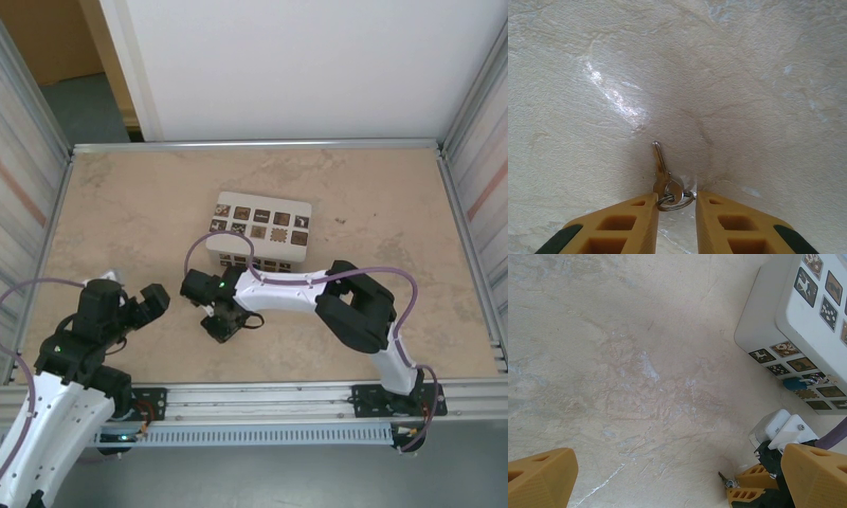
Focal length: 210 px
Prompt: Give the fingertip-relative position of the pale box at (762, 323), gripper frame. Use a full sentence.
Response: To bring the fingertips to the pale box at (762, 323), the gripper must move 10.4 centimeters to the right, 2.4 centimeters up and 18.7 centimeters forward.

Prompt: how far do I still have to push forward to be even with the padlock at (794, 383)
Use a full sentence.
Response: Projected onto the approach axis, the distance from the fingertips to the padlock at (794, 383) comes to 20.5 centimeters.

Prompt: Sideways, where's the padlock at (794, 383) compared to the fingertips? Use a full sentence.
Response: The left/right displacement of the padlock at (794, 383) relative to the tool tip is 17.5 centimeters to the right.

